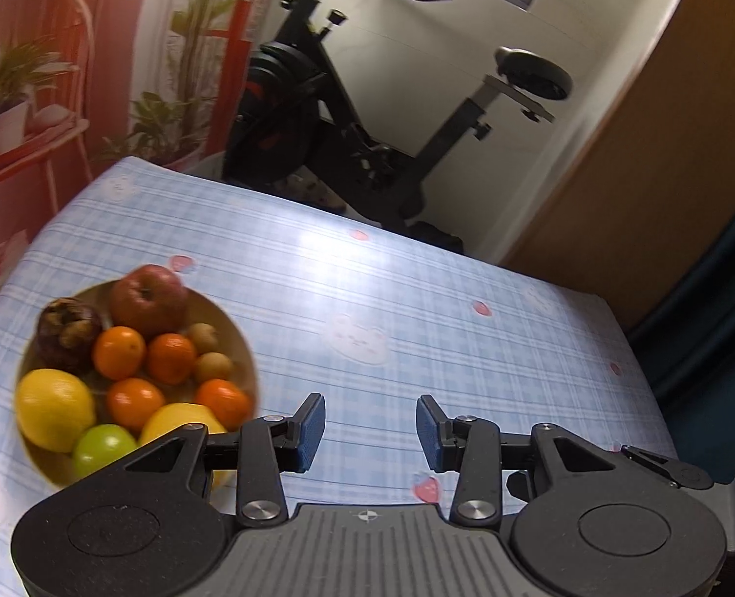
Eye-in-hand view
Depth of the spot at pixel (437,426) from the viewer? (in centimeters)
10.4
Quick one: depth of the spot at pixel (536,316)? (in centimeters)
47.3
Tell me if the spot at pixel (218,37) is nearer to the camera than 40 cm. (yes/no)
No.
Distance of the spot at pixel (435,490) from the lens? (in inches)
10.2
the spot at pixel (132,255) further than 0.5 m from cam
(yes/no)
No.
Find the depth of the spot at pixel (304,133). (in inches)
40.0
